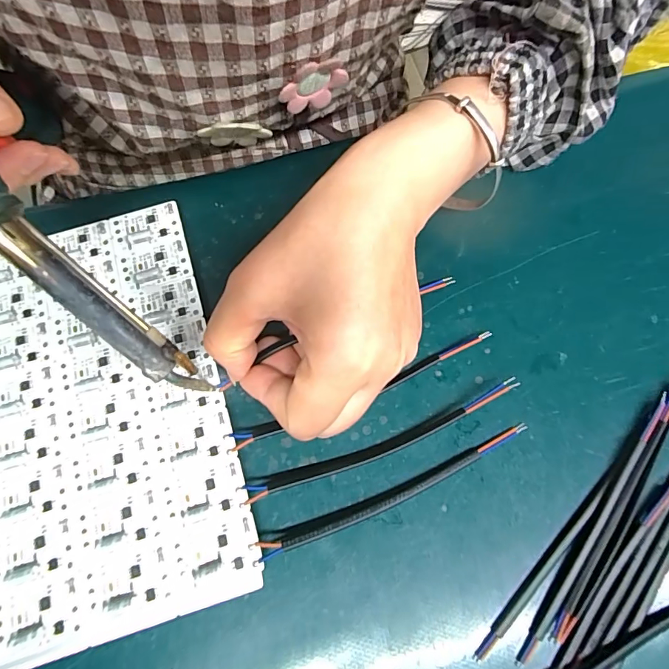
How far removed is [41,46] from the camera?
7.27 inches

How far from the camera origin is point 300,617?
19.0cm

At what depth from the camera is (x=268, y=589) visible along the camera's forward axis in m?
0.194

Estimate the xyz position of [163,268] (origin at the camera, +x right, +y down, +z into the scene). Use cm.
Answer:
(-9.6, -3.7, 23.6)

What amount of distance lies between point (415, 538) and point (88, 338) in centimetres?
19.3

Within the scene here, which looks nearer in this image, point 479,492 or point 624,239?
point 479,492

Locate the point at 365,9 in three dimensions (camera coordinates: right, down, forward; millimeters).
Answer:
(14, -153, 198)

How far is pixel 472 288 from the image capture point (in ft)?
0.778

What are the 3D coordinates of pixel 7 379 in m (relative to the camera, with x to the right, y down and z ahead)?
(-0.170, 0.023, 0.218)

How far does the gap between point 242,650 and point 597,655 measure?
0.153 m

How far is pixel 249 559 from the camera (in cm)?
19.0

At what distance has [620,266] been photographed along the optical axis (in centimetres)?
23.9

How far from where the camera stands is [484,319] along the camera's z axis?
0.755ft

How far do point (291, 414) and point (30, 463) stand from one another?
0.449ft

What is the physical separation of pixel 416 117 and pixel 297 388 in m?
0.129

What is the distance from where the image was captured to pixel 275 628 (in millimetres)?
189

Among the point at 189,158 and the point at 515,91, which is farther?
the point at 189,158

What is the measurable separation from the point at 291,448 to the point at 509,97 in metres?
0.200

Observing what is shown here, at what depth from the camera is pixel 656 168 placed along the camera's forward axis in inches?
10.15

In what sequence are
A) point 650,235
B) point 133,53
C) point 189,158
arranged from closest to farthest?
point 133,53, point 650,235, point 189,158

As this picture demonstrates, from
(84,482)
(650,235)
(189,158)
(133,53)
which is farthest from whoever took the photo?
(189,158)

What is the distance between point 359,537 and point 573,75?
0.247 meters
